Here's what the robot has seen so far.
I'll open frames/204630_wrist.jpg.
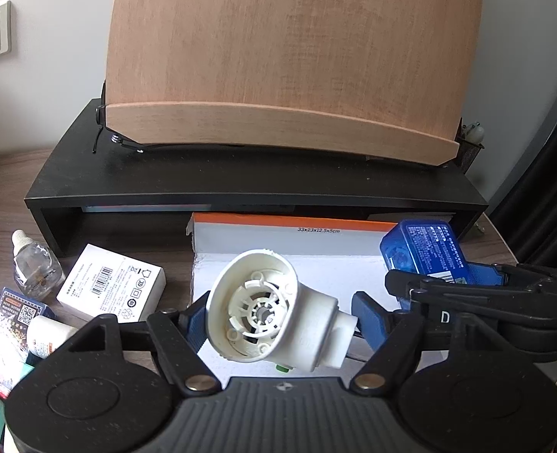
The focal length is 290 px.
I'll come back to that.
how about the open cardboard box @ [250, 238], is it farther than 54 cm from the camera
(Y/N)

N.

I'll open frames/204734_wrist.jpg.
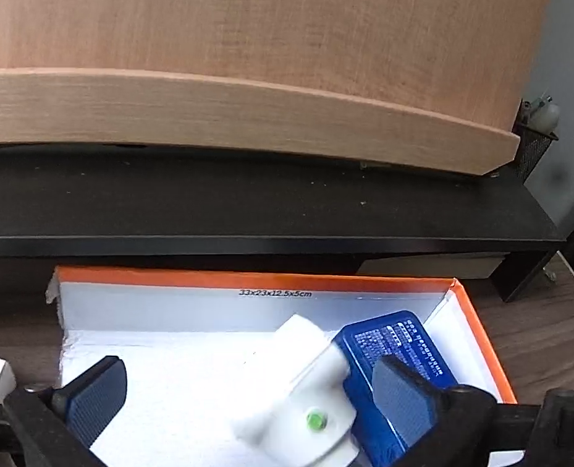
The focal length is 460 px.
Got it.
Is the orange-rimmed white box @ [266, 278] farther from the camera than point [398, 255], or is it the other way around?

point [398, 255]

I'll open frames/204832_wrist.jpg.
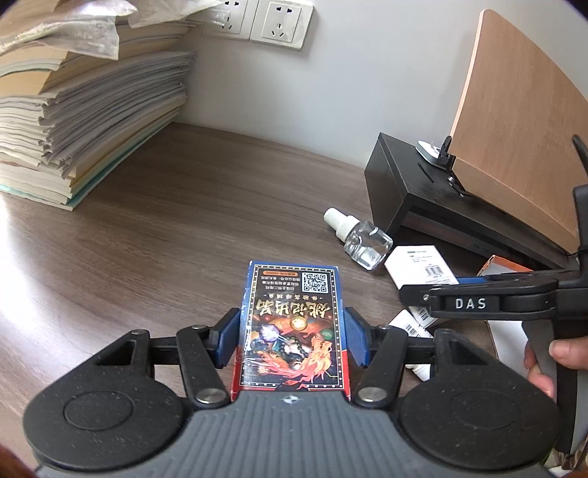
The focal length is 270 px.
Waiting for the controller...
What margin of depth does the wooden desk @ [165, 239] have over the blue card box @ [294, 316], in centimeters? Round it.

9

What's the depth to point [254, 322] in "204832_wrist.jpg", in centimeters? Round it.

14

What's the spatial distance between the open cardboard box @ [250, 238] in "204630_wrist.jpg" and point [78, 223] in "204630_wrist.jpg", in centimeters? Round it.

18

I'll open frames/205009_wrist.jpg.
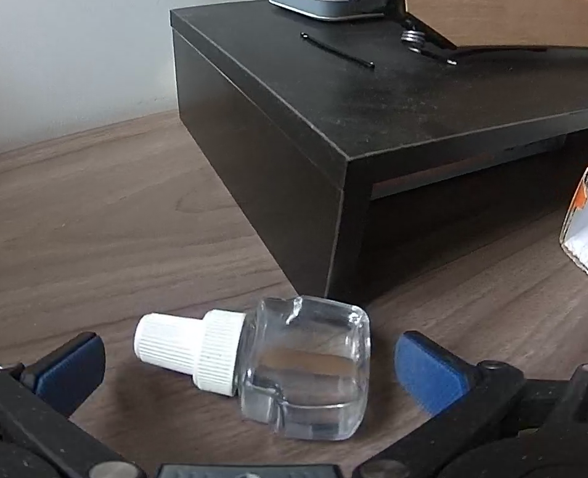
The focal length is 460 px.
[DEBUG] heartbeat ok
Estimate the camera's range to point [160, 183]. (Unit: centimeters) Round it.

24

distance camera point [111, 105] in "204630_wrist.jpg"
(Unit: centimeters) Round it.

19

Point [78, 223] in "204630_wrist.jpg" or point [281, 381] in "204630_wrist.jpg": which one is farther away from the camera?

point [78, 223] in "204630_wrist.jpg"

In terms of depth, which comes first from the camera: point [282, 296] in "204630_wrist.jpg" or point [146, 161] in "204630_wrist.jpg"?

point [282, 296] in "204630_wrist.jpg"

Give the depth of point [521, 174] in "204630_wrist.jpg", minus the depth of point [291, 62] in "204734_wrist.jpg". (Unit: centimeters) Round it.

35

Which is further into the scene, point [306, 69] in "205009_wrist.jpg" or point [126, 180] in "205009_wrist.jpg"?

point [126, 180] in "205009_wrist.jpg"

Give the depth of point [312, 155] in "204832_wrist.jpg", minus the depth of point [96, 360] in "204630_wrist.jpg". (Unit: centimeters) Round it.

37

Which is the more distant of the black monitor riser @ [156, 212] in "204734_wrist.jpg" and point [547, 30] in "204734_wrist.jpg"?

point [547, 30] in "204734_wrist.jpg"

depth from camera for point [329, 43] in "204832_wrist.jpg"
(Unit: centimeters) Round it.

33

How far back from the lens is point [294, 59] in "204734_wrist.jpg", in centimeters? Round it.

23

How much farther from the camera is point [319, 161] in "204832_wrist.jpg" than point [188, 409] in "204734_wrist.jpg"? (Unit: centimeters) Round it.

21

